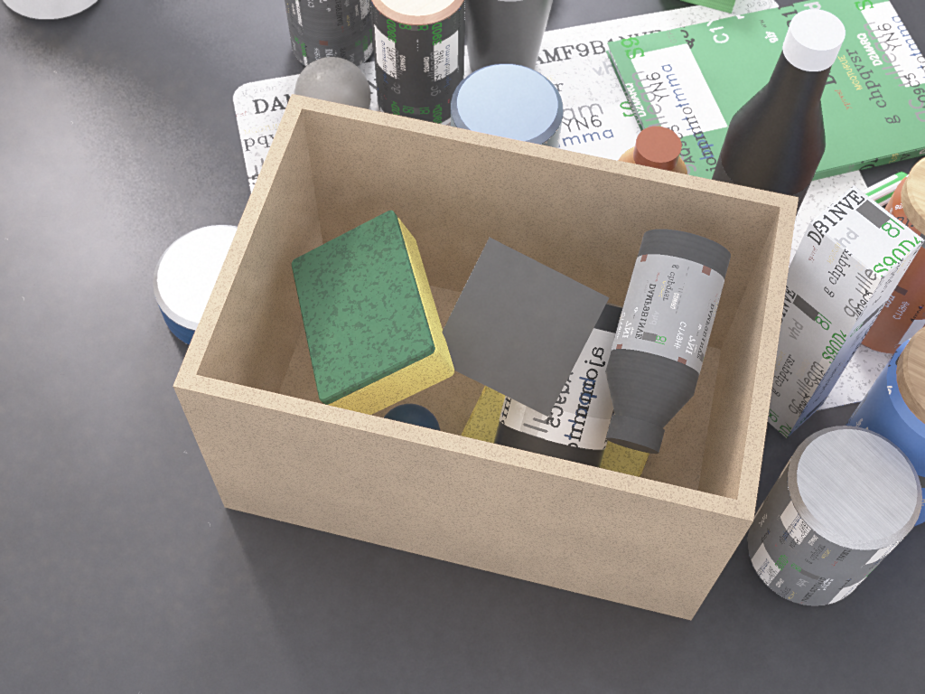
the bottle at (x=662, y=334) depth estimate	25.9in.
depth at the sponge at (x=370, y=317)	26.7in.
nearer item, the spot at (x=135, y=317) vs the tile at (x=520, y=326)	The tile at (x=520, y=326).
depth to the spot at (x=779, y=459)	31.5in.
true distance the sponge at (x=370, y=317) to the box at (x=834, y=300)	10.1in.
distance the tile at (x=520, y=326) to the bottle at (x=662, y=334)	3.2in.
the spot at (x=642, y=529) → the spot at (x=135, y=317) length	15.6in.
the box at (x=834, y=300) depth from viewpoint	26.5in.
